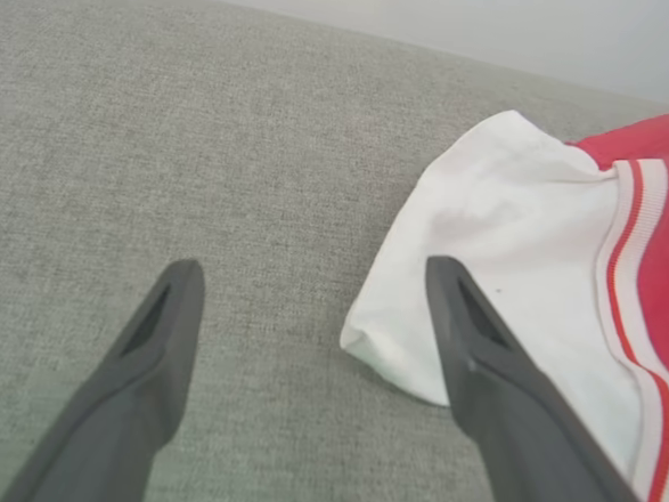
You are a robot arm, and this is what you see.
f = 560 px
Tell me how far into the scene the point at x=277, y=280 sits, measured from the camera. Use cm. 18
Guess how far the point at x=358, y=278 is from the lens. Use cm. 19
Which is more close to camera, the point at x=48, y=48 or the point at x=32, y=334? point at x=32, y=334
